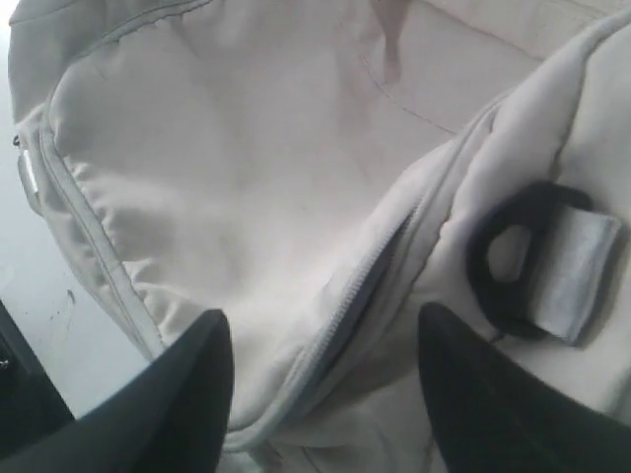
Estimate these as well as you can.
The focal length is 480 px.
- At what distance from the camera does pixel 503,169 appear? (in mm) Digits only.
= 152
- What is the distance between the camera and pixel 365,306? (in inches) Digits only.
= 6.6
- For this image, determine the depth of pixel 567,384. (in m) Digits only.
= 0.146
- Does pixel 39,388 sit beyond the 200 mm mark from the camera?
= yes
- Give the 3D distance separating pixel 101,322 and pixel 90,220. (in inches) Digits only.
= 7.5
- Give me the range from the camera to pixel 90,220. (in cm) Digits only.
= 28.8
